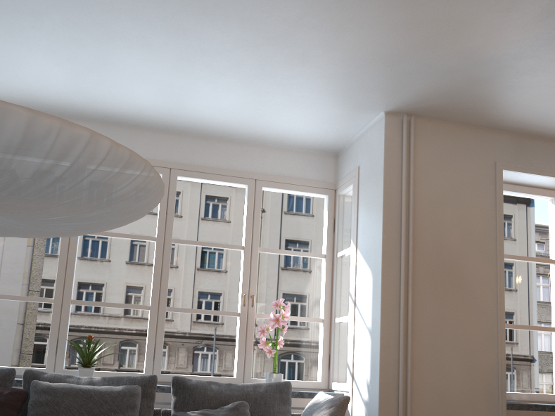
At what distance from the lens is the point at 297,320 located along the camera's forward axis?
4924 mm

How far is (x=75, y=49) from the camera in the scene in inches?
151

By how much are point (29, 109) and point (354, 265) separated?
321cm

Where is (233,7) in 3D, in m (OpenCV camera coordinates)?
(-0.23, -1.03, 3.31)

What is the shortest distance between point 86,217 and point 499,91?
2875 millimetres

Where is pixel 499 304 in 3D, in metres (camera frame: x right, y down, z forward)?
(1.56, 0.68, 4.33)

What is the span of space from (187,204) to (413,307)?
56596mm

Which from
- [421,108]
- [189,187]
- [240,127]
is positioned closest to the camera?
[421,108]

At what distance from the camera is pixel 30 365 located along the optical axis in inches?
2154

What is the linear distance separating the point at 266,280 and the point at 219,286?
5209 millimetres

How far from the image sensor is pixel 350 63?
3.81 m

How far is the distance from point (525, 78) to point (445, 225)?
43.2 inches

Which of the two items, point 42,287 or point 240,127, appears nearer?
point 240,127

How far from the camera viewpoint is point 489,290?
171 inches

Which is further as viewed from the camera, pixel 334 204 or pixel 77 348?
pixel 334 204

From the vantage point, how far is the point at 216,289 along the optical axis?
5781cm

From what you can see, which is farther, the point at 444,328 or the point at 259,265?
the point at 259,265

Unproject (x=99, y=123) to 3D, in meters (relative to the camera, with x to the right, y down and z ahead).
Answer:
(-1.38, -0.65, 4.88)

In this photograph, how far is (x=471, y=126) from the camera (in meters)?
4.61

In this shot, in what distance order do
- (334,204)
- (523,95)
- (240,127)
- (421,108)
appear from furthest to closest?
(334,204), (240,127), (421,108), (523,95)

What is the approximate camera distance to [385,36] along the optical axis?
3493mm

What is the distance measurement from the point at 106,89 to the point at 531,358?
4990 centimetres

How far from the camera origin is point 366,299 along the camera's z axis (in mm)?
4364
